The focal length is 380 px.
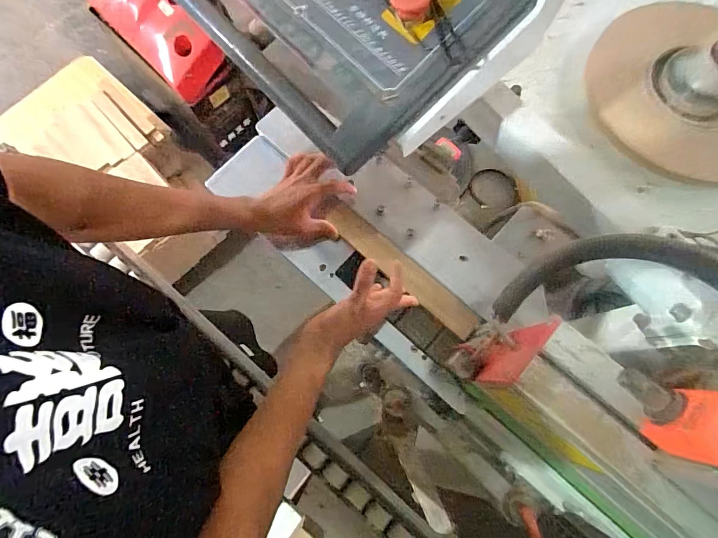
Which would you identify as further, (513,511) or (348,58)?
(513,511)

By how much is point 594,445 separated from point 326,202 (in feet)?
1.577

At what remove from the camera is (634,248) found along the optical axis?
40.8cm

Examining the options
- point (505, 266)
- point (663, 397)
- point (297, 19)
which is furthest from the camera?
point (505, 266)

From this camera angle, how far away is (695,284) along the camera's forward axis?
40.0 centimetres

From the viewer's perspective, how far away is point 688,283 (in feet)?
1.329

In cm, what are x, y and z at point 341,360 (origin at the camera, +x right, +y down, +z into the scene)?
(-6.7, 36.0, 151.2)

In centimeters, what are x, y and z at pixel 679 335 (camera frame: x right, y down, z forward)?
(35.3, 7.3, 42.3)

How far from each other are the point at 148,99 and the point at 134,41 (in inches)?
20.15

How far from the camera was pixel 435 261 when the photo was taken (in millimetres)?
633

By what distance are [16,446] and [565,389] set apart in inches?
16.63

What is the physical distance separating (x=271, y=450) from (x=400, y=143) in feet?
1.186

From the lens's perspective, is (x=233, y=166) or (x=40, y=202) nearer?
(x=40, y=202)

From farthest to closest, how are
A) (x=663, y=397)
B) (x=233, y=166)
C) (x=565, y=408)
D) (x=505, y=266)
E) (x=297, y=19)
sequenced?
(x=233, y=166), (x=505, y=266), (x=297, y=19), (x=565, y=408), (x=663, y=397)

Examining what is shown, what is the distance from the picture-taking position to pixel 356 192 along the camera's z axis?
2.085ft

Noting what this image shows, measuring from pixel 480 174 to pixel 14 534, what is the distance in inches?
29.41

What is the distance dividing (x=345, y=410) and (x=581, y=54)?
1.309m

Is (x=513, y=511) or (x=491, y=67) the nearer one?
(x=491, y=67)

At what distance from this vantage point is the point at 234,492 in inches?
15.47

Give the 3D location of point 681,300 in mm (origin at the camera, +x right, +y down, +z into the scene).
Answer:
(351, 34, 416)

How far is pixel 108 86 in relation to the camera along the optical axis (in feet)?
4.610

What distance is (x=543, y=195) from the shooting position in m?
0.486

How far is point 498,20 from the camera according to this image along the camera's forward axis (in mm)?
361
